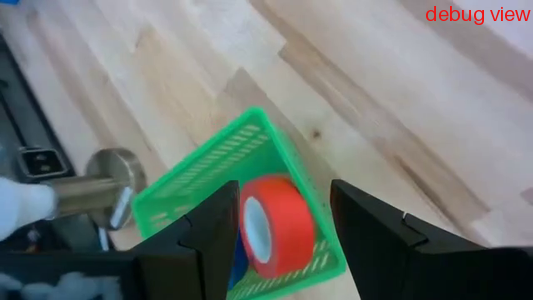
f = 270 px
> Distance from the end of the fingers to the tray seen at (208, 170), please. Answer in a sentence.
From the fingertips, the distance to the tray seen at (208, 170) comes to 5.2 inches.
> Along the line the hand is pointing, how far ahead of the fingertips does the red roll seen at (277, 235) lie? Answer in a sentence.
Depth-wise, along the approach, the red roll seen at (277, 235) lies in front of the fingers by 1.6 inches.
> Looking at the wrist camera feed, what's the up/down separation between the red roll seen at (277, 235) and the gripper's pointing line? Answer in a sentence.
On the wrist cam picture, the red roll seen at (277, 235) is away from where the fingers aim, vertically, by 2.0 inches down.
